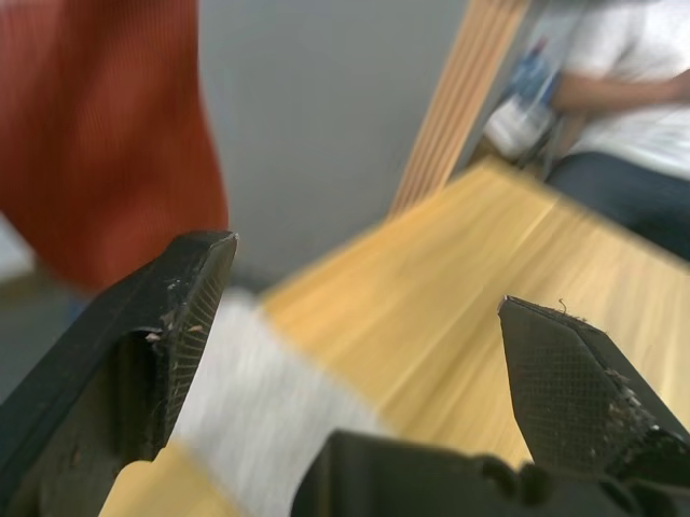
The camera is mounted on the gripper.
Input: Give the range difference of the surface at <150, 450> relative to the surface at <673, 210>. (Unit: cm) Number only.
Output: -78.2
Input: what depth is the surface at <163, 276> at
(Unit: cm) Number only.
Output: 7.1
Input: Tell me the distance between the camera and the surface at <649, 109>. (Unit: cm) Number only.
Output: 90.1
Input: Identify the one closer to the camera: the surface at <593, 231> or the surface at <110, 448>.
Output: surface at <110, 448>
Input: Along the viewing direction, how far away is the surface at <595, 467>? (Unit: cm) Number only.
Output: 6.9
